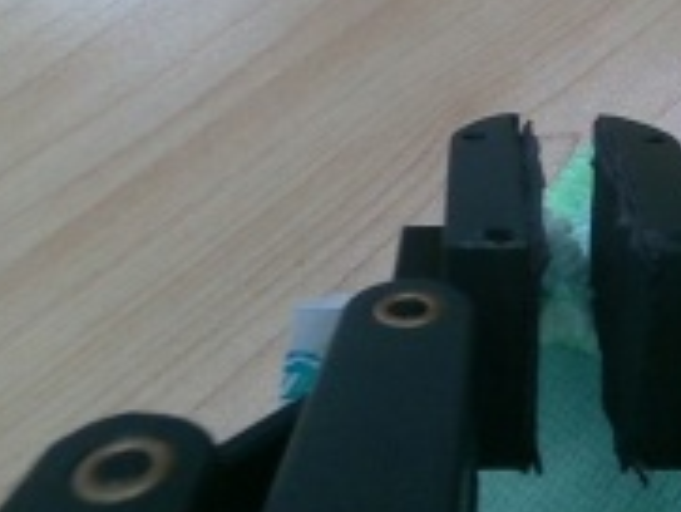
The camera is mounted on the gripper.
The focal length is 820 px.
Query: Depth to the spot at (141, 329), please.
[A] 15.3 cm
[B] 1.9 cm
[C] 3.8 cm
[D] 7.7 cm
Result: A
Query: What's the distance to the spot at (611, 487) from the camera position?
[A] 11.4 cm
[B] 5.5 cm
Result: A
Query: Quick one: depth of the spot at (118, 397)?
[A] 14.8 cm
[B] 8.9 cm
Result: A
